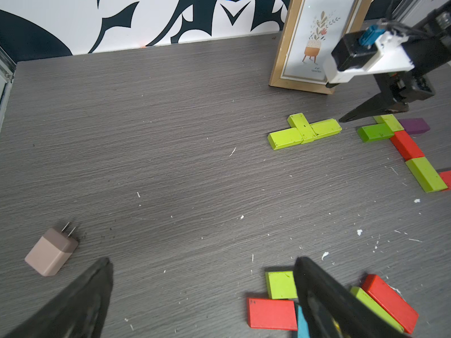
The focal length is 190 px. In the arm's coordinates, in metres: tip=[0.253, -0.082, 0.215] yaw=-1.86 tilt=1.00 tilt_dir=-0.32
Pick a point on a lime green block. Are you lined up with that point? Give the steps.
Lime green block: at (280, 286)
Going straight down, the gripper lands at: (195, 276)
Offset right in the picture ≈ 0.113 m
Offset up in the picture ≈ -0.012 m
Picture right, in the arm's axes = (cos(yaw), sin(yaw)) = (cos(-1.86), sin(-1.86)) = (-0.285, -0.958)
Picture up, in the arm's axes = (-sin(yaw), cos(yaw)) = (0.958, -0.285)
Move = offset right × picture right + offset up × picture up = 0.113 × (-0.285, -0.958) + (-0.012) × (0.958, -0.285) = (-0.044, -0.105) m
Target = tip + move = (0.253, -0.082) + (-0.044, -0.105) = (0.209, -0.187) m
Distance to move = √((-0.044)² + (-0.105)²) = 0.114 m
Lined up (within 0.02 m)? 0.114 ≥ 0.02, so no
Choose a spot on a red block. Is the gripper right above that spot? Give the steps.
Red block: at (271, 313)
Going straight down, the gripper lands at: (195, 276)
Offset right in the picture ≈ 0.096 m
Offset up in the picture ≈ -0.039 m
Picture right, in the arm's axes = (cos(yaw), sin(yaw)) = (cos(-1.86), sin(-1.86)) = (-0.285, -0.958)
Picture up, in the arm's axes = (-sin(yaw), cos(yaw)) = (0.958, -0.285)
Move = offset right × picture right + offset up × picture up = 0.096 × (-0.285, -0.958) + (-0.039) × (0.958, -0.285) = (-0.065, -0.081) m
Target = tip + move = (0.253, -0.082) + (-0.065, -0.081) = (0.188, -0.163) m
Distance to move = √((-0.065)² + (-0.081)²) = 0.104 m
Lined up (within 0.02 m)? 0.104 ≥ 0.02, so no
